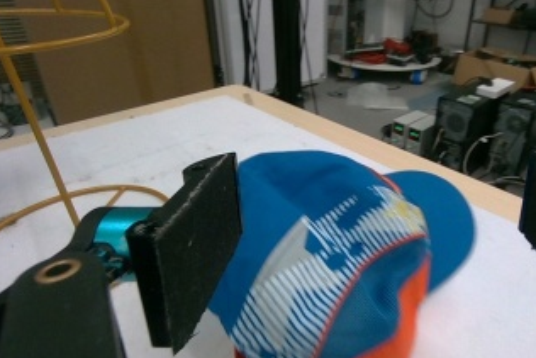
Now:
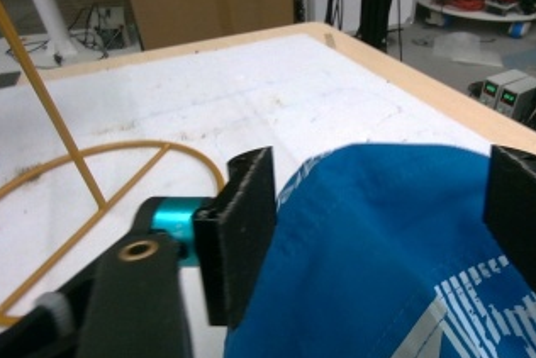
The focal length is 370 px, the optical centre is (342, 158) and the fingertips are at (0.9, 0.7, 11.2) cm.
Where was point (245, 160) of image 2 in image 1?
[202, 167]
